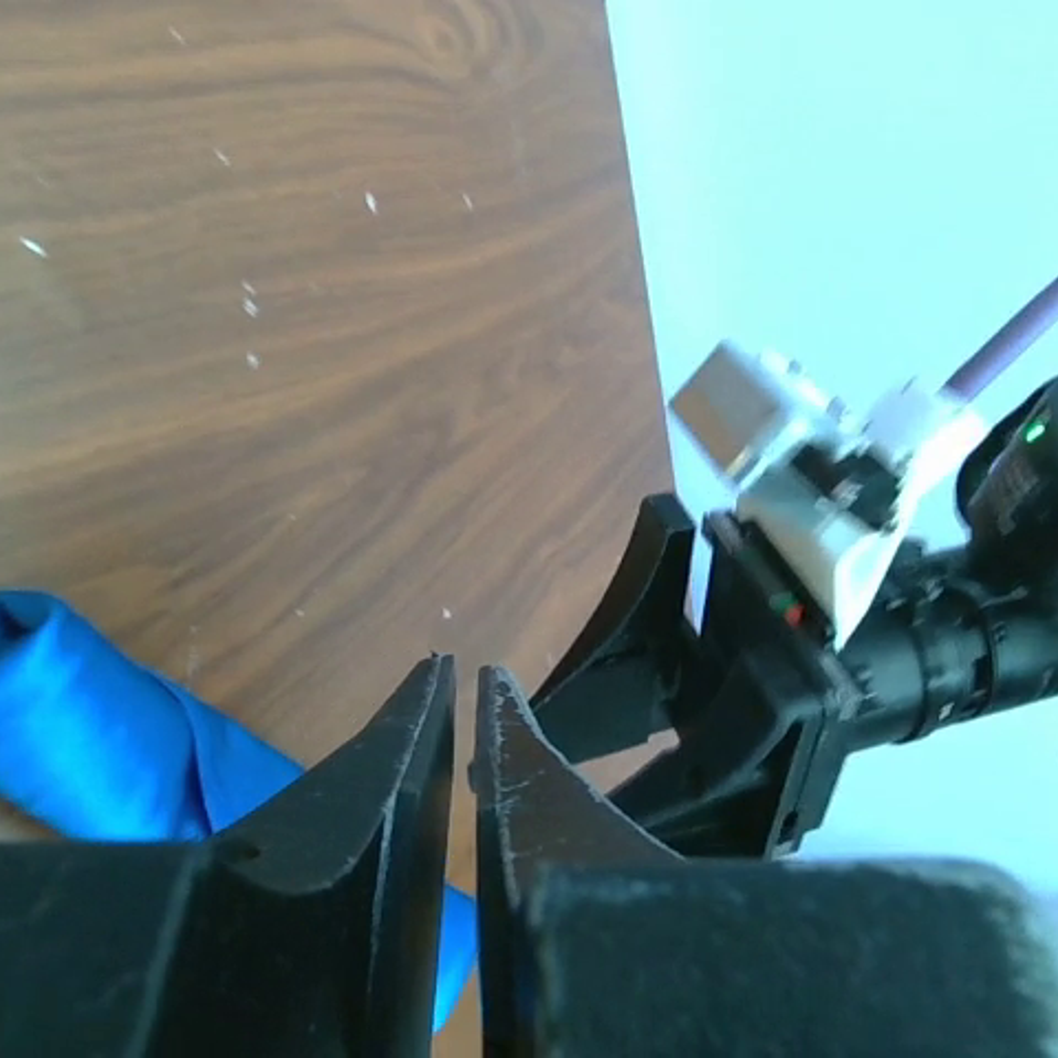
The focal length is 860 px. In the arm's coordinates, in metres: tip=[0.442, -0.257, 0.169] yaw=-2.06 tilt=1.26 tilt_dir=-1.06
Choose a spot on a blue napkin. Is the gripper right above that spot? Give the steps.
Blue napkin: at (36, 706)
Going straight down, the gripper lands at: (54, 655)
Error right in the image ≈ -0.002 m
Error up in the image ≈ -0.013 m
Image right, in the arm's axes = (cos(yaw), sin(yaw)) = (cos(-2.06), sin(-2.06)) = (-0.470, -0.883)
Image up, in the arm's axes = (-sin(yaw), cos(yaw)) = (0.883, -0.470)
Move = error right · image right + error up · image up = -0.002 · (-0.470, -0.883) + (-0.013) · (0.883, -0.470) = (-0.011, 0.008) m
New position = tip + move = (0.442, -0.257) + (-0.011, 0.008) = (0.431, -0.249) m
Distance to move = √((-0.011)² + 0.008²) = 0.014 m
Lined up (within 0.02 m)? 0.014 < 0.02, so yes
